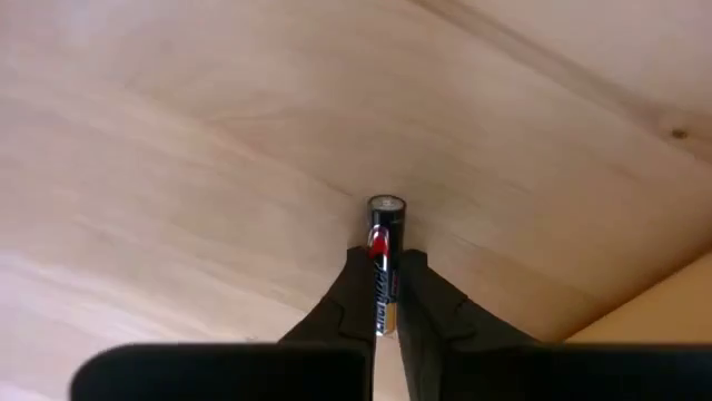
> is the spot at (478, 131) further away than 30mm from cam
yes
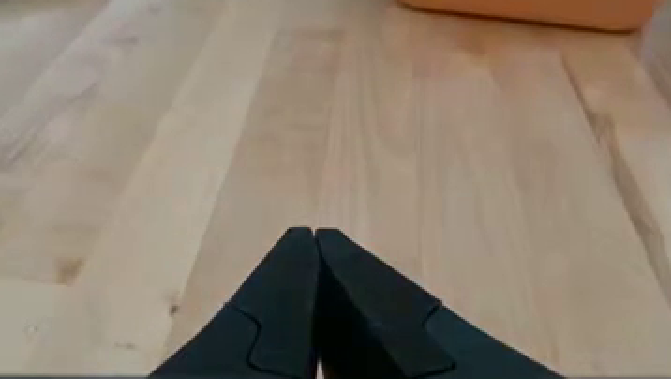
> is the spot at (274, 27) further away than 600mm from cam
no
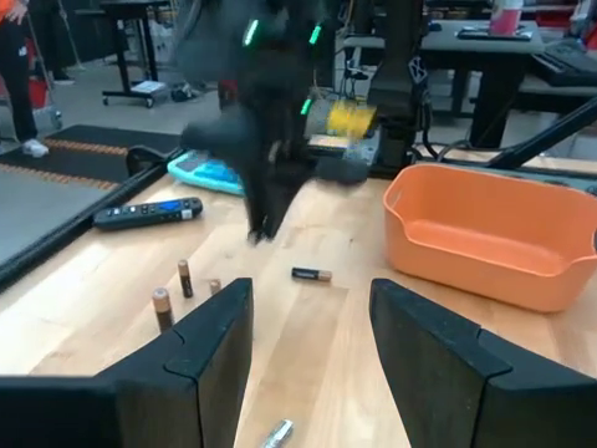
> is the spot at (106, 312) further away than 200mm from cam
yes
